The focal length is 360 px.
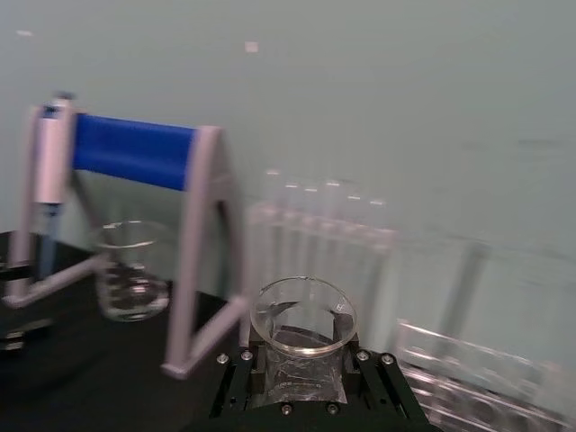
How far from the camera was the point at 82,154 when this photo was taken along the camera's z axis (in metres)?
0.44

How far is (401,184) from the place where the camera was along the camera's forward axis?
0.39m

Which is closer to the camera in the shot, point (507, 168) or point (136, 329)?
point (507, 168)

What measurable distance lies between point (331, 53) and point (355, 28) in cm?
3.3

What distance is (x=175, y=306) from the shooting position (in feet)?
1.29

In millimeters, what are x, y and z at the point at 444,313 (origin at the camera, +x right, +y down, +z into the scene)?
(184, 114, 411)

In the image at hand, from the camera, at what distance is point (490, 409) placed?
37.3 centimetres

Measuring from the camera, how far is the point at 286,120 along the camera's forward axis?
42.5 centimetres

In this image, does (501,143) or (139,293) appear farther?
(139,293)

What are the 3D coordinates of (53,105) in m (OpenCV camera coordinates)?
(-0.281, -0.134, 0.425)

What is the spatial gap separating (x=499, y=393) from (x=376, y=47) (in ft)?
1.30

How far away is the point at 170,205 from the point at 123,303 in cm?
15.7

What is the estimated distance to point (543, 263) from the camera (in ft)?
1.15

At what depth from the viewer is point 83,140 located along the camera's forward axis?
44.0cm

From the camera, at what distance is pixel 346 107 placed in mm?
389

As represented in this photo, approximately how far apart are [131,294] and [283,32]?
1.253ft

